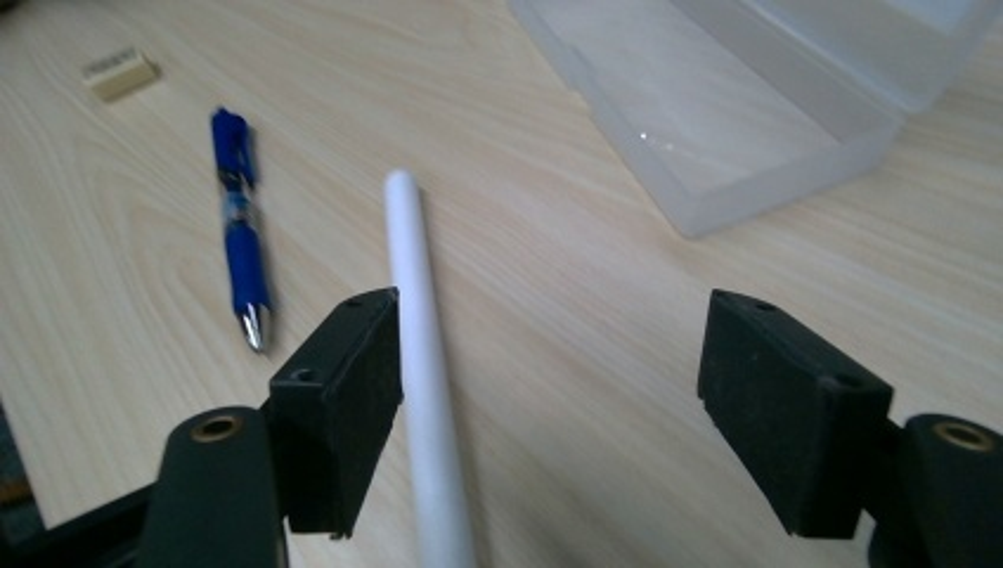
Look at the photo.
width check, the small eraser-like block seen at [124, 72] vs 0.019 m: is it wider Yes.
